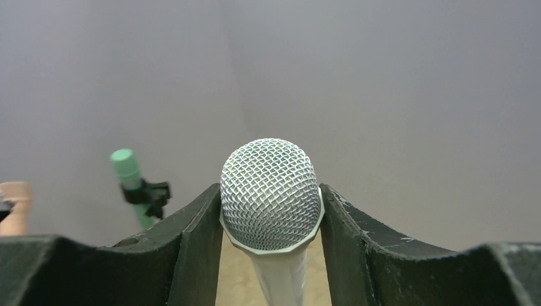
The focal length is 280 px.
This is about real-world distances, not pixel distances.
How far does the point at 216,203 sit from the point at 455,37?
46.3 cm

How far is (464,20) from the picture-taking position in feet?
1.30

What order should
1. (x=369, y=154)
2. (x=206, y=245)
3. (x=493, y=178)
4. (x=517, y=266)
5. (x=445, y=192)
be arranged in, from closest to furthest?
(x=517, y=266), (x=206, y=245), (x=493, y=178), (x=445, y=192), (x=369, y=154)

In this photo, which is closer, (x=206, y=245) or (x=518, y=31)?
(x=206, y=245)

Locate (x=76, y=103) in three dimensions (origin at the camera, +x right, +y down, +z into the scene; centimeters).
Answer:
(-41.6, -11.1, 57.1)

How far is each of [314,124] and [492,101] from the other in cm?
36.9

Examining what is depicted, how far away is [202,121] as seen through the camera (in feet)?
2.64

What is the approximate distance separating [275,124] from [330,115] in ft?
0.68

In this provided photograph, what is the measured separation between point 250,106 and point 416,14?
526 millimetres

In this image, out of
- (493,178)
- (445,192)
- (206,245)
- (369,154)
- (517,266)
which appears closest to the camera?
(517,266)

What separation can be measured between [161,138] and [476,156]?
70.0cm

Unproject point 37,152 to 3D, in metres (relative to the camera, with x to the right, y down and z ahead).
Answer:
(-0.481, -0.008, 0.552)

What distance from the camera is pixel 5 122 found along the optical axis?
0.51 meters

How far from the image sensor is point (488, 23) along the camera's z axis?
37.8 cm

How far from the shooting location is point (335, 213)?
0.339 ft

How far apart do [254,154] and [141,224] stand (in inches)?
23.00

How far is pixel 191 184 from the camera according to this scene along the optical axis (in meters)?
0.84

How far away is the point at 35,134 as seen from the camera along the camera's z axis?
54.0cm

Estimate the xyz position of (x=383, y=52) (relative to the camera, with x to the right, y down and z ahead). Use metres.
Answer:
(0.194, -0.189, 0.498)

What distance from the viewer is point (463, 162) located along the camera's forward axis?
49.0 cm

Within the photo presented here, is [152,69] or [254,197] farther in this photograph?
[152,69]

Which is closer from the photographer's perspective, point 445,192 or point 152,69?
point 445,192

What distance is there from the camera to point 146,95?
66.8cm
